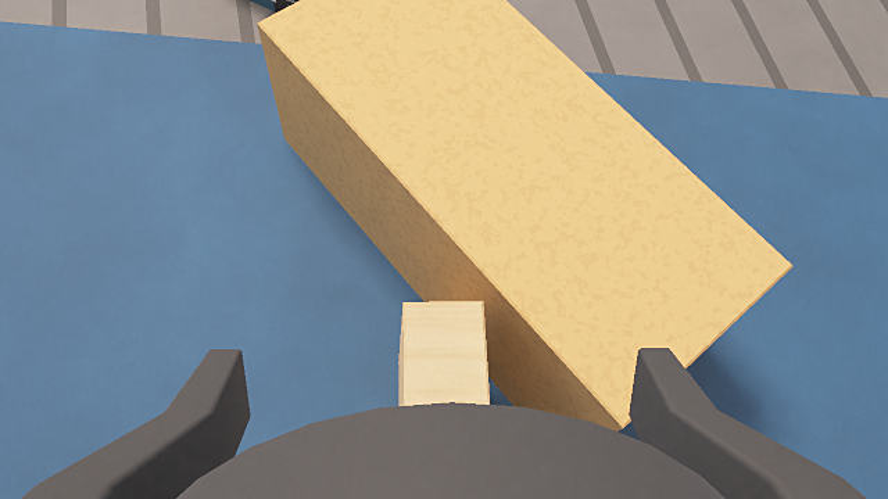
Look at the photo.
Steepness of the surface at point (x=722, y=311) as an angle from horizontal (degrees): 0
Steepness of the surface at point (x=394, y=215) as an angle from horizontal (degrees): 90
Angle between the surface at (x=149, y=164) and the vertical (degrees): 90
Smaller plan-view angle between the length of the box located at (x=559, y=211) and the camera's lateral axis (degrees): 50
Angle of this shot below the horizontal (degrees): 65
